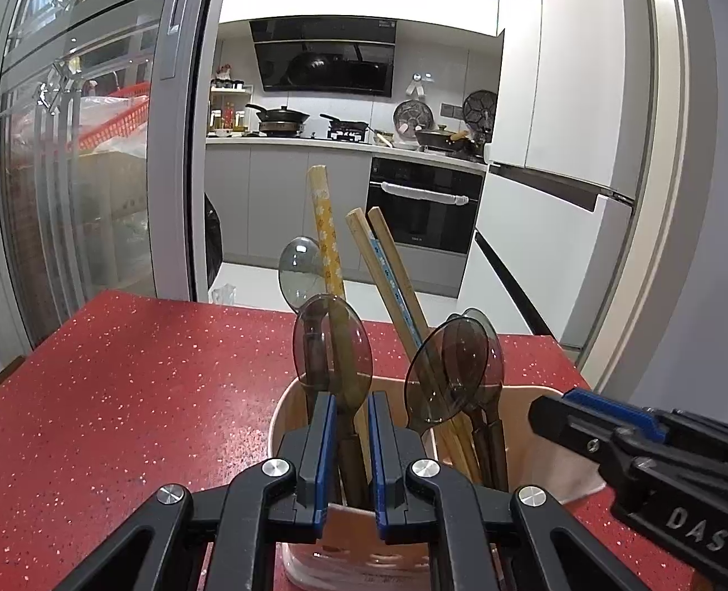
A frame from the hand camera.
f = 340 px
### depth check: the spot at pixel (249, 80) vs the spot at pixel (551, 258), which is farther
The spot at pixel (249, 80), by depth.

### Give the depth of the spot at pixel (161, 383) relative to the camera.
Around 31 cm.

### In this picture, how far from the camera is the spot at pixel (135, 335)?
38 cm or so.

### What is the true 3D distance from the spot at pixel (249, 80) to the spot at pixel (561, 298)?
About 239 cm, straight-line.

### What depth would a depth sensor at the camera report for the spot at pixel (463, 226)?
The spot at pixel (463, 226) sits about 181 cm away.

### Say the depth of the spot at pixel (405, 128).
Depth: 205 cm.

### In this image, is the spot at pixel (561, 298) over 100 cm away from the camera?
no

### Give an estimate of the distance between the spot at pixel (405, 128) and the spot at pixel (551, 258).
roughly 175 cm

